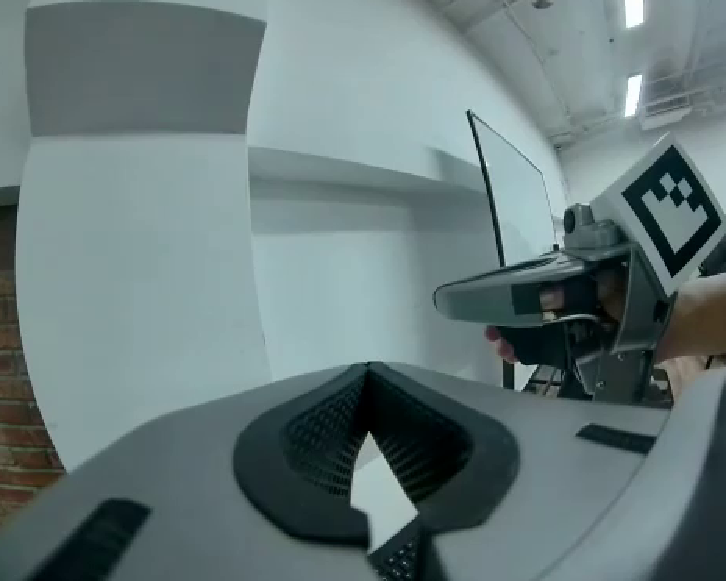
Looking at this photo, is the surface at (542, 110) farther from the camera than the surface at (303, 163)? yes
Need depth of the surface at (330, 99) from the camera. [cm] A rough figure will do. About 47 cm.
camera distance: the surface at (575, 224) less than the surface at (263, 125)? yes
